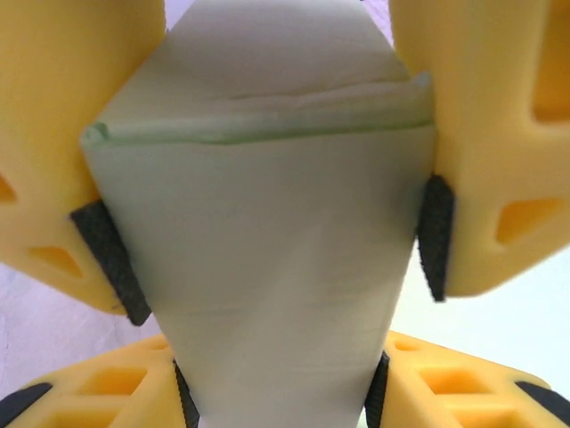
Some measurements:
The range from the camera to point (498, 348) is 0.17 meters.
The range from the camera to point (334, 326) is 0.06 meters.
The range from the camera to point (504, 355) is 0.16 meters.
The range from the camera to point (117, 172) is 0.04 meters.
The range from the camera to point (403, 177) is 0.04 meters.
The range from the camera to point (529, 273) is 0.19 meters.
